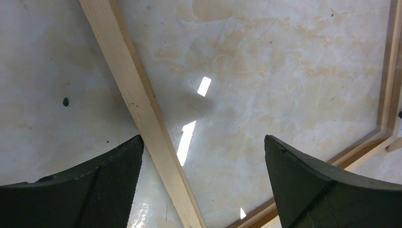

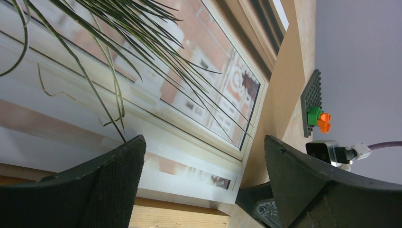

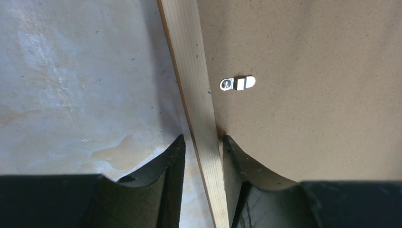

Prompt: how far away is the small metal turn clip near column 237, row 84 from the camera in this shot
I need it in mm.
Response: Approx. 139 mm.

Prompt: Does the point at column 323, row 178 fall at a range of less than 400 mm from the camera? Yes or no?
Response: Yes.

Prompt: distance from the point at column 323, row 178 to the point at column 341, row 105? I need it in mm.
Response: Approx. 117 mm.

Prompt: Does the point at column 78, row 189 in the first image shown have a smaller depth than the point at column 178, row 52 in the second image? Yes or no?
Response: Yes.

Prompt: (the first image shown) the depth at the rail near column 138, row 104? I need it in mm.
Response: Approx. 135 mm.

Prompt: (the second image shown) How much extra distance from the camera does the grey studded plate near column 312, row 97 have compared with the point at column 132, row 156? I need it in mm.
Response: Approx. 382 mm.

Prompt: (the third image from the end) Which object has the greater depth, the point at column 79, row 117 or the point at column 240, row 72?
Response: The point at column 240, row 72.

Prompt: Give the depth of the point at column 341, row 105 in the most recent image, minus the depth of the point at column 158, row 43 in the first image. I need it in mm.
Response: 40 mm.

